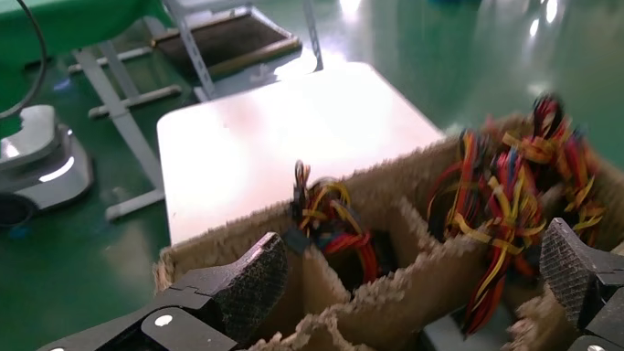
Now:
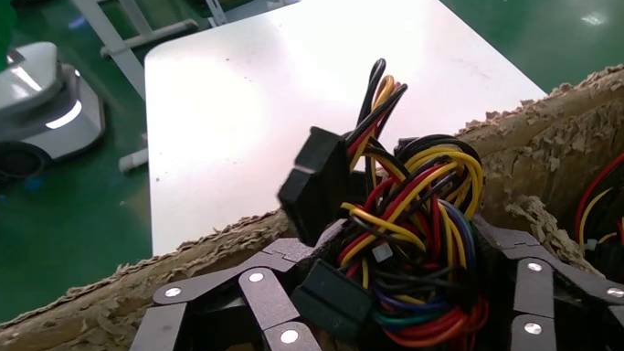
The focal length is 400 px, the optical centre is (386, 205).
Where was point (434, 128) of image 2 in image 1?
hidden
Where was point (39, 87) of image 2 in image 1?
[37, 145]
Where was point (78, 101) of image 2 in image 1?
[71, 157]
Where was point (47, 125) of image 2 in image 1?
[40, 179]
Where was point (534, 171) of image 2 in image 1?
[406, 187]
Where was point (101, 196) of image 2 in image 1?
[87, 242]
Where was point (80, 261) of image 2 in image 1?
[64, 303]
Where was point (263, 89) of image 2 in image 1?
[253, 148]
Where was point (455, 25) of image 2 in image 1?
[399, 103]
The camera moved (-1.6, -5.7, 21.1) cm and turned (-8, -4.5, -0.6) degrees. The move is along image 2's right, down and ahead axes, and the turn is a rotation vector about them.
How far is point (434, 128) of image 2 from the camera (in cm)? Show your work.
In image 1: hidden, so can't triangulate
Depth by eye ~ 57.7 cm
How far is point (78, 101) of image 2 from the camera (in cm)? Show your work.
In image 1: (71, 157)
Lens distortion: small
Without the rotation = (71, 157) rotated by (8, 4.5, 0.6) degrees = (112, 100)
Parallax in x = 112 - 78 = 34 px
Pixels from centre = 112 - 386 = -274 px
Depth = (focal length * move right - pixels from centre * move ahead) / parallax = (400 * (-1.6) - (-274) * 21.1) / 34 = (-640 - (-5781.4)) / 34 = 5141.4 / 34 = 151.2 cm
